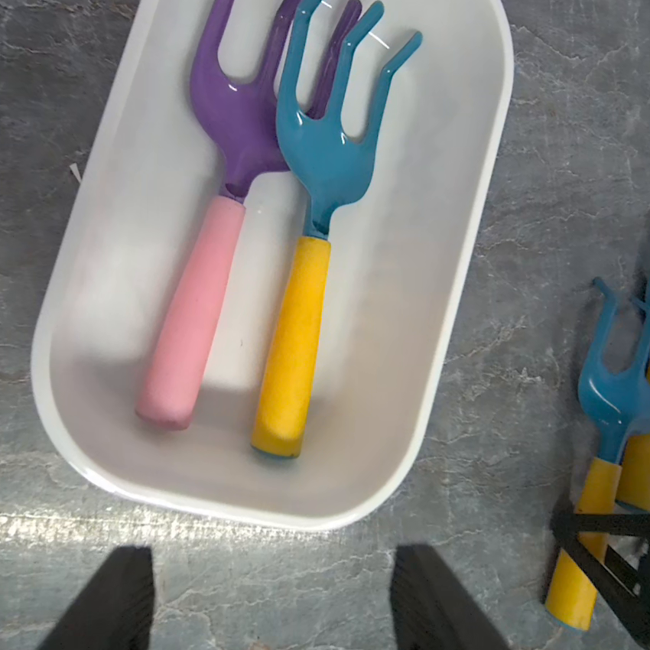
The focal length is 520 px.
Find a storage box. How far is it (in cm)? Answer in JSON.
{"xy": [398, 273], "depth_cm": 26.2}
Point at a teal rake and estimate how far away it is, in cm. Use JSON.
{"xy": [317, 147], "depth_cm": 25.3}
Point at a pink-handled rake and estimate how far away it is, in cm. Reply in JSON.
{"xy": [199, 305], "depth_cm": 23.5}
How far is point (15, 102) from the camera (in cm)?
22.5
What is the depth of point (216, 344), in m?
0.258
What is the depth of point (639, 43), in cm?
36.7
